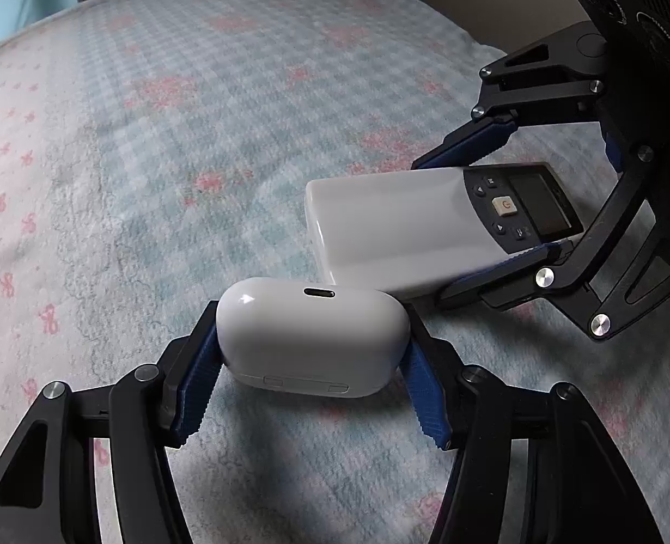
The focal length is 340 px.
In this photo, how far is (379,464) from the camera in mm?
111

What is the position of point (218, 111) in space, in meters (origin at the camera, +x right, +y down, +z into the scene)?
(-0.070, -0.096, 0.178)

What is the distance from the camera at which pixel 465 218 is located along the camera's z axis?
0.142 m

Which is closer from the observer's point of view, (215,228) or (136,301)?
(136,301)

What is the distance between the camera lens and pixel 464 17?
0.433 meters

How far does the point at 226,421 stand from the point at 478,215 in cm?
13.7

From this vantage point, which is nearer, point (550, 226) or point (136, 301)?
point (136, 301)

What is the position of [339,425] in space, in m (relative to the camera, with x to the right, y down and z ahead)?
(0.002, 0.058, 0.117)

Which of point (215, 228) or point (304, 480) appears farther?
point (215, 228)

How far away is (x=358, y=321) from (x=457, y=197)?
0.286ft

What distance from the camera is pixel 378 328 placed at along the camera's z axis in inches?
3.70

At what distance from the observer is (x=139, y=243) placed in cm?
13.5

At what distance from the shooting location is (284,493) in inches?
4.01

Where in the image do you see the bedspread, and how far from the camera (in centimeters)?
(137, 174), 15.1 centimeters

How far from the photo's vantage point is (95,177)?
0.146 metres

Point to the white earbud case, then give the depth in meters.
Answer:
(311,335), 0.092 meters

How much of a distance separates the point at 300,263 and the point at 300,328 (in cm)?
5.7

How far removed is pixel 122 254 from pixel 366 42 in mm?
256

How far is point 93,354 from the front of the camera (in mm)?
111
